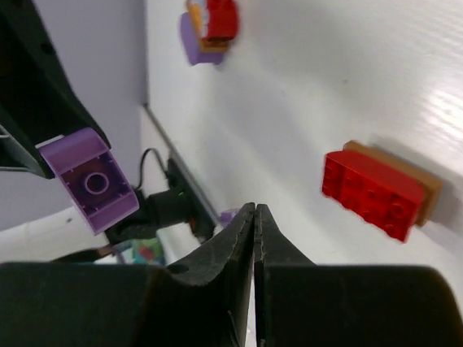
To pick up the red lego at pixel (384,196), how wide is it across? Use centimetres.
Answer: 3.5 cm or so.
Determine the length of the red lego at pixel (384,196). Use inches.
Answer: Around 2.5 in, longest side.
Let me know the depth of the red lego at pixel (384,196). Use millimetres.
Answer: Around 179 mm.
